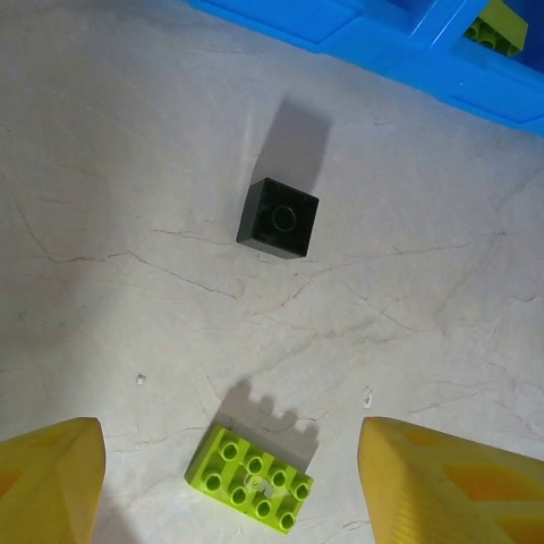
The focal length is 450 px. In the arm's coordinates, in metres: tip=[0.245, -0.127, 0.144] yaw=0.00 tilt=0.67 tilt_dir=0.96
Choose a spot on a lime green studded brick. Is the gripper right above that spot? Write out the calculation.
Lime green studded brick: pixel (251, 479)
Where the gripper would land: (118, 368)
Gap right in the image: about 0.064 m
Gap up in the image: about -0.058 m
Image right, in the arm's axes = (cos(yaw), sin(yaw)) = (cos(0.00), sin(0.00)) = (1.000, 0.000)
Image up, in the arm's axes = (-sin(yaw), cos(yaw)) = (0.000, 1.000)
Move = gap right * image right + gap up * image up = 0.064 * (1.000, 0.000) + (-0.058) * (0.000, 1.000) = (0.064, -0.058) m
Goal = tip + move = (0.245, -0.127) + (0.064, -0.058) = (0.309, -0.185) m
Length of the move = sqrt(0.064^2 + (-0.058)^2) = 0.086 m
Lined up (within 0.02 m)? 0.086 >= 0.02, so no
